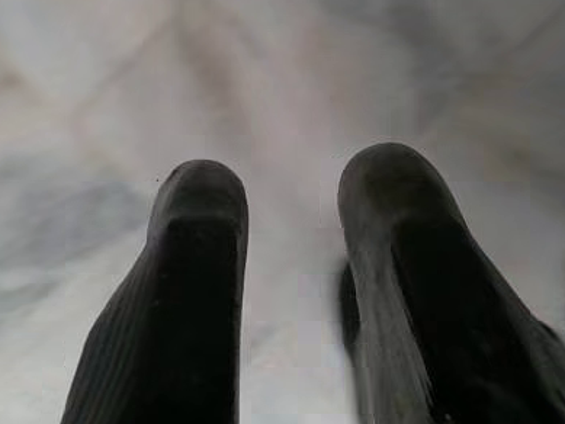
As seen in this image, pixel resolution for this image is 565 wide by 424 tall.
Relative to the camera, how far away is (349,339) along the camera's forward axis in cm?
63.2

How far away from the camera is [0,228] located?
2.101 feet

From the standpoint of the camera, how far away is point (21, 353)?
2.122 feet

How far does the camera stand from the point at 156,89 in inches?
24.57

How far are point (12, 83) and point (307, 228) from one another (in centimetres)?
37.1

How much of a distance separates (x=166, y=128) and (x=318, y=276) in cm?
22.6

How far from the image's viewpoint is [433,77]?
24.55 inches

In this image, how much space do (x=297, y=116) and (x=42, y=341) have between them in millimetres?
368

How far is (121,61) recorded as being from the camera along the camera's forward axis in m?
0.62

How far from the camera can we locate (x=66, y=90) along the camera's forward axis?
2.072 feet

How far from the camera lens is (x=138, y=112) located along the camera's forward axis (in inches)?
24.64

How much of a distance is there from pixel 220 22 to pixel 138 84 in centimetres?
11.1

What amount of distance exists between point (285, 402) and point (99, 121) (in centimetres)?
35.9

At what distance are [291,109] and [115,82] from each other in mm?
194

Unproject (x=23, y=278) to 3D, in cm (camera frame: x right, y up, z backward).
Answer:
(-28.3, -7.2, -64.1)

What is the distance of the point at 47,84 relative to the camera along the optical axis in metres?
0.64

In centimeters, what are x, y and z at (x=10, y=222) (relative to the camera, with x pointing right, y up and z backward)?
(-29.9, -1.2, -63.9)

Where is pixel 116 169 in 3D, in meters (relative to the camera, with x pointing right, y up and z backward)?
(-0.179, 0.046, -0.630)
